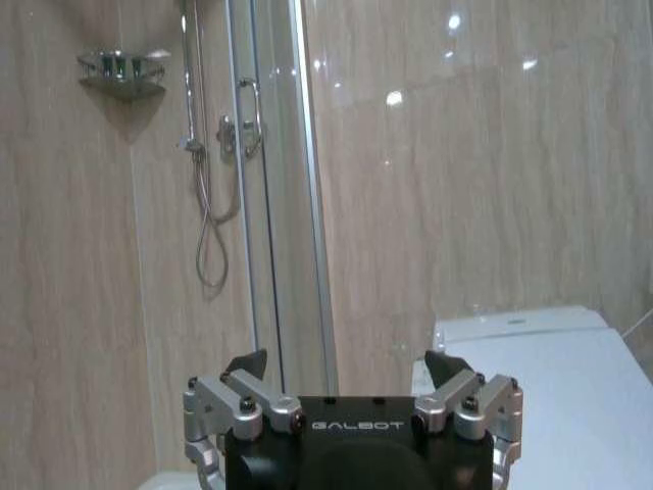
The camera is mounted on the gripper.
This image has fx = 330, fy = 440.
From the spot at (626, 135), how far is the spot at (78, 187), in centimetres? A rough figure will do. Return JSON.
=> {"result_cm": 177}
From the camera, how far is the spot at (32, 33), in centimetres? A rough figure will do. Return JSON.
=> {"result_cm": 109}
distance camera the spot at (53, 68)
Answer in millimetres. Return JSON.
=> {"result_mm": 1139}
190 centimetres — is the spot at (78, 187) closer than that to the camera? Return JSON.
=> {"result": true}
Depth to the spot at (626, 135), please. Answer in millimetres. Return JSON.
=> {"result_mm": 932}
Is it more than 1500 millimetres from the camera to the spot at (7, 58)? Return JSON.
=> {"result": false}
